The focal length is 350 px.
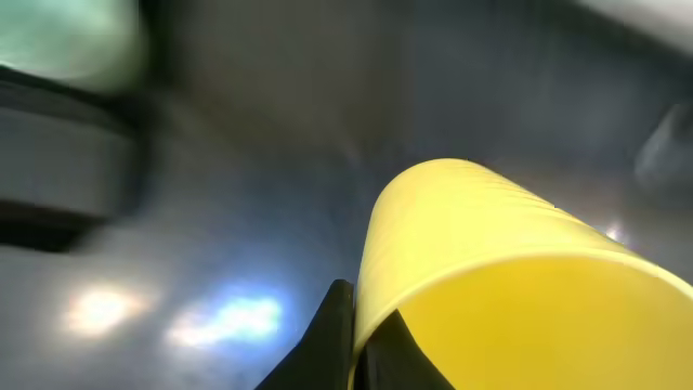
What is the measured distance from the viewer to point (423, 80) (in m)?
0.306

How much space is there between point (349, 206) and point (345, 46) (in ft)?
0.427

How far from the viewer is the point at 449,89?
0.313 metres

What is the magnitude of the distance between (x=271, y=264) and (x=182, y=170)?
9.5 cm

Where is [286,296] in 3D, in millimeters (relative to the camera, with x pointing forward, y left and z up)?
(274, 41, -78)

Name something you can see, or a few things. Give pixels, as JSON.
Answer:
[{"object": "yellow cup", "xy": [509, 271]}]

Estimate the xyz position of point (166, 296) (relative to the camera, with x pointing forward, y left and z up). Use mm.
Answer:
(249, 123, -72)

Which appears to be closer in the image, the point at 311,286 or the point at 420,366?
the point at 420,366

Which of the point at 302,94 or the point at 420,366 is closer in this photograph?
the point at 420,366

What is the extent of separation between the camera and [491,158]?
12.90 inches

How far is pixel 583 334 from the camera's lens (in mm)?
115

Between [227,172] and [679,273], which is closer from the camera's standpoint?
[227,172]

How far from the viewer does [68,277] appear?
232 mm

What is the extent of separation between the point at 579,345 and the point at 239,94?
9.70 inches

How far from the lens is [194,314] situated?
10.03 inches

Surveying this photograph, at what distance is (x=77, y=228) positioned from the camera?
0.763ft

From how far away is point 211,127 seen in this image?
256mm

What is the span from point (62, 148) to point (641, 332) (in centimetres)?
30.7
